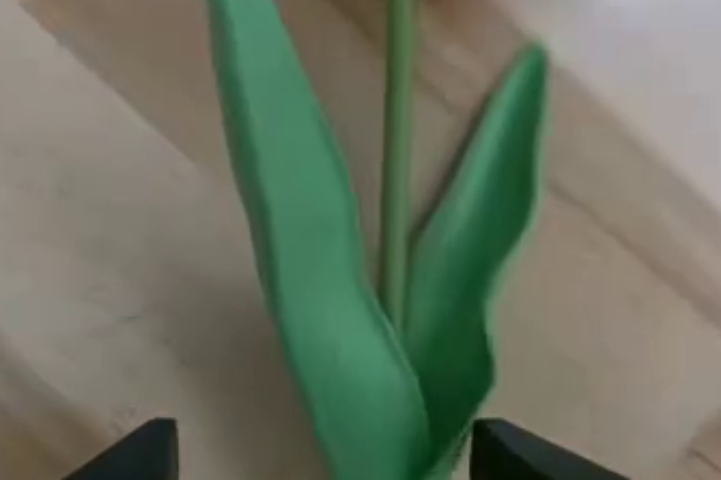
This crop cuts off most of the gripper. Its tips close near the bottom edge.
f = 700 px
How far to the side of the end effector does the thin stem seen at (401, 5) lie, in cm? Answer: 1.1 cm to the right
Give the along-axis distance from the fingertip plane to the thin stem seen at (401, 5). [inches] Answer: about 1.3 in
